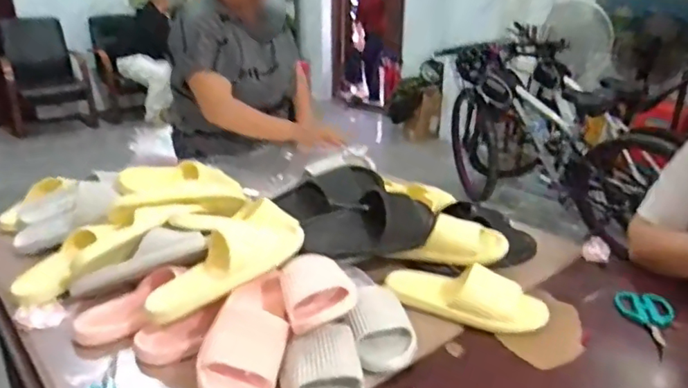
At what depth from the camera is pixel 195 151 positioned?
5.149ft

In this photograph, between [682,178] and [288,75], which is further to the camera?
[288,75]

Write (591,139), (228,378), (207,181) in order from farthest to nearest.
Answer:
1. (591,139)
2. (207,181)
3. (228,378)

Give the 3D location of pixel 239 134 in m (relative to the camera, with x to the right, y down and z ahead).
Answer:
(-0.296, -0.168, 1.537)

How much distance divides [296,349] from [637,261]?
2.461ft

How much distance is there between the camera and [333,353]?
2.361ft

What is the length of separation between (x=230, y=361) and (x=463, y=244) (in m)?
0.467

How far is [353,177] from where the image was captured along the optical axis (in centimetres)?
108.5

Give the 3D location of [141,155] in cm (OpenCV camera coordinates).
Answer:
(-84.1, -15.9, 224.3)

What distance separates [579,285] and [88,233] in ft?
3.008

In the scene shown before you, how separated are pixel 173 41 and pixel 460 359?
1.202 meters

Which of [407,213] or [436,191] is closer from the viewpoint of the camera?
[407,213]

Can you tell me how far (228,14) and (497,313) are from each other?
1144 mm

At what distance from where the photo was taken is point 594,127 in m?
2.670

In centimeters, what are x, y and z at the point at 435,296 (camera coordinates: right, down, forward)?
(15.9, 18.0, 94.4)

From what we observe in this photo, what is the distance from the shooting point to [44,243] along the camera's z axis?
1117 mm

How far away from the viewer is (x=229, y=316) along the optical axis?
74.6cm

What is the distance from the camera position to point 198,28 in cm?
149.7

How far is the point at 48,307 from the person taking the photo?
0.883 m

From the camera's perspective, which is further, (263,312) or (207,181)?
(207,181)

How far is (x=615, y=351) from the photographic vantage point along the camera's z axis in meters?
0.834

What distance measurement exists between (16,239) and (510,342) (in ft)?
3.165

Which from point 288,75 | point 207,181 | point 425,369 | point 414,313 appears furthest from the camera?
point 288,75
